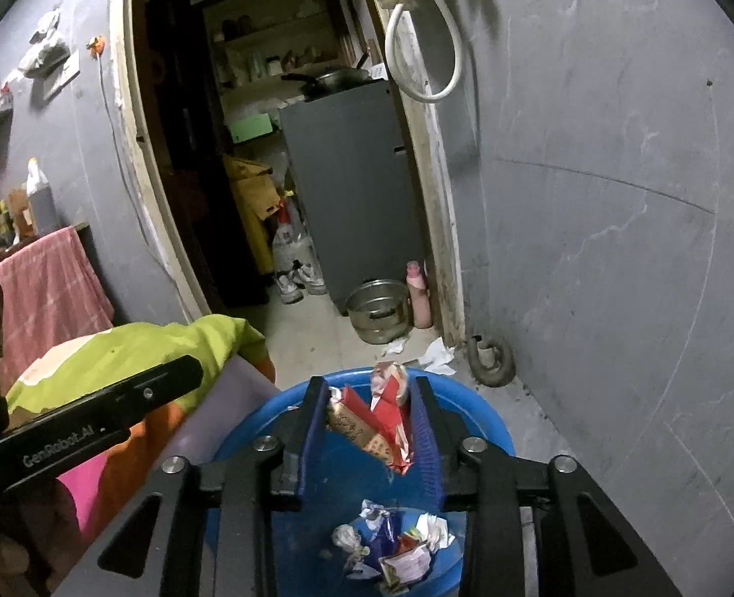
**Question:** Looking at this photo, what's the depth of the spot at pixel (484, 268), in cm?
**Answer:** about 81.9 centimeters

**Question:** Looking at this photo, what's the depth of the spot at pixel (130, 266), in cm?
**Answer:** about 66.4 centimeters

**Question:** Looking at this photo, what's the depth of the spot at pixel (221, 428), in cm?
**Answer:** about 25.4 centimeters

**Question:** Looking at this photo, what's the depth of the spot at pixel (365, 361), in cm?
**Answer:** about 98.9 centimeters

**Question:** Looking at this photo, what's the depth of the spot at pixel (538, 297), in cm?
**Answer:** about 59.5 centimeters

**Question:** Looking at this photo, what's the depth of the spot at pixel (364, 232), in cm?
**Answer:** about 110.9 centimeters

